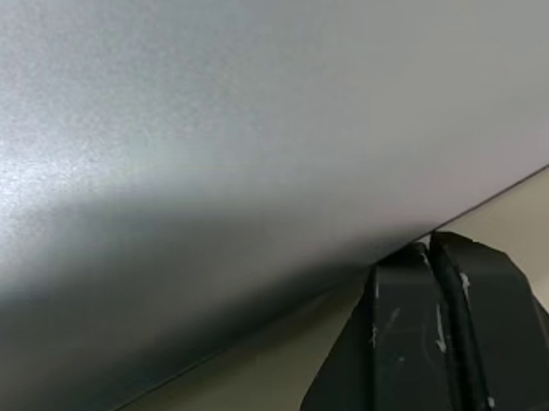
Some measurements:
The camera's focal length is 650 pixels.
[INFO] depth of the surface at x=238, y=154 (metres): 0.080
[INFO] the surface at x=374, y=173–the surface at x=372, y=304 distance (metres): 0.021
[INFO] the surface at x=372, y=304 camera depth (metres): 0.070
